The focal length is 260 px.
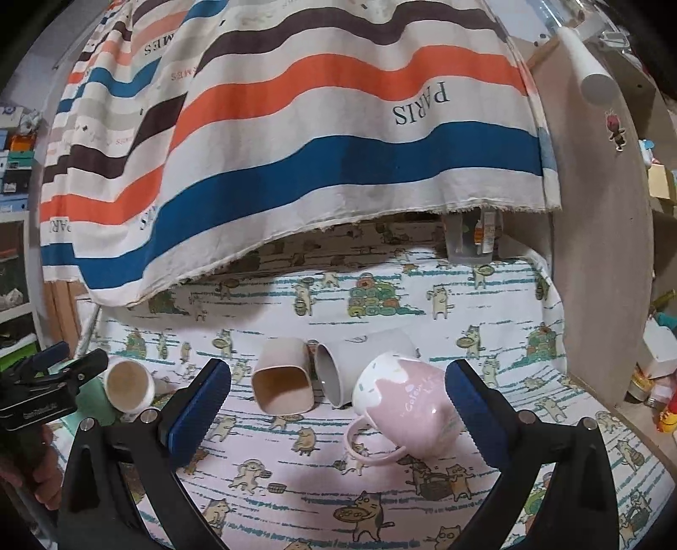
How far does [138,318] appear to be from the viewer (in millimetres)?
424

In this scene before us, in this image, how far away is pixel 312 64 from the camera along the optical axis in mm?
260

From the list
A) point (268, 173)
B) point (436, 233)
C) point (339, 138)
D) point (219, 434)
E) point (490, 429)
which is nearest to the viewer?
point (490, 429)

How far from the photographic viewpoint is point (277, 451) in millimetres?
221

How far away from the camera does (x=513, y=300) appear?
13.43 inches

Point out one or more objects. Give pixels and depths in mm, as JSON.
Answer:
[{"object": "pink mug", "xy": [405, 401], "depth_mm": 192}, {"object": "grey cup", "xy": [360, 360], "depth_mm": 282}]

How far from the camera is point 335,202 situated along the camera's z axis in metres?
0.291

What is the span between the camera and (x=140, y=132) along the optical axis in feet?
1.063

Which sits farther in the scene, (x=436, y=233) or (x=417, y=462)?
(x=436, y=233)

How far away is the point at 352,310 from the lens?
37.6 cm

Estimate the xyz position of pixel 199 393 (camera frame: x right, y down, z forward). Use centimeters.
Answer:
(-5.0, 3.8, 7.8)

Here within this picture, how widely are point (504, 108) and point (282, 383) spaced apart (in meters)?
0.495

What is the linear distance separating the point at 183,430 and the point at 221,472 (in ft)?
0.630

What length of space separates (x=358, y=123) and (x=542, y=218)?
1.090ft

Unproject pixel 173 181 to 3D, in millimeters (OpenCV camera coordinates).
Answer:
(-221, -140, 276)

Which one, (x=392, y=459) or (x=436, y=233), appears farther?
(x=436, y=233)

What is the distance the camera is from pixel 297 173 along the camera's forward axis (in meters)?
0.311

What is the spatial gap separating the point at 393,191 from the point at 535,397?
35.0cm
